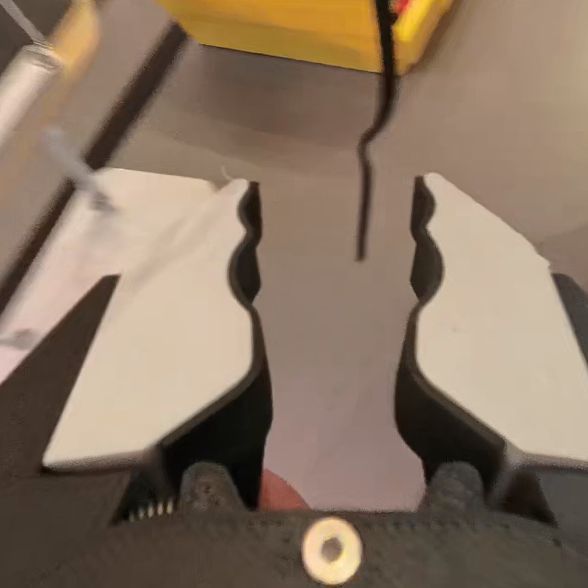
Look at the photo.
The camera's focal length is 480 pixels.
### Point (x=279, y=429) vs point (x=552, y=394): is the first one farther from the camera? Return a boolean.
True

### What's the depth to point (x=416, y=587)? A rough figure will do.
5 centimeters.

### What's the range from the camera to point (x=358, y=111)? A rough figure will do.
41 centimeters.

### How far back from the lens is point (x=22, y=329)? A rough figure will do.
46 centimeters.

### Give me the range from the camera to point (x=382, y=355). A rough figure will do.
33 centimeters.

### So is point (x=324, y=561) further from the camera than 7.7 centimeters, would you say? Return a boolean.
False

